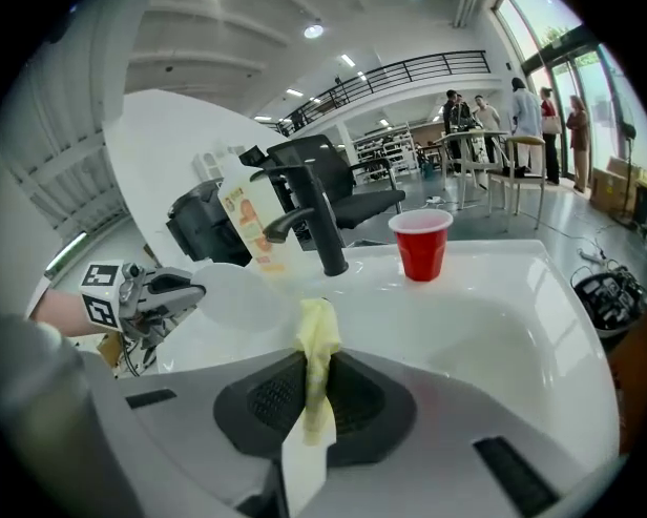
The point at x=196, y=237 is at a depth of 119.8 cm.
Measured point to point, the point at x=196, y=237 and the point at x=383, y=200 are 151.3 cm apart.
The point at x=205, y=209 sits 111.7 cm from the camera.
In the real scene, the point at x=287, y=261 and the point at x=205, y=209 are separated by 129.1 cm, point to point.
The camera sees the point at x=244, y=219 at a depth of 27.5 cm.
The camera sees the point at x=383, y=200 at a depth of 79.0 cm.
The distance from the camera to the point at x=420, y=317 comes out to 17.3 cm.
Measured from the camera, the point at x=221, y=197 is 26.8 cm away.
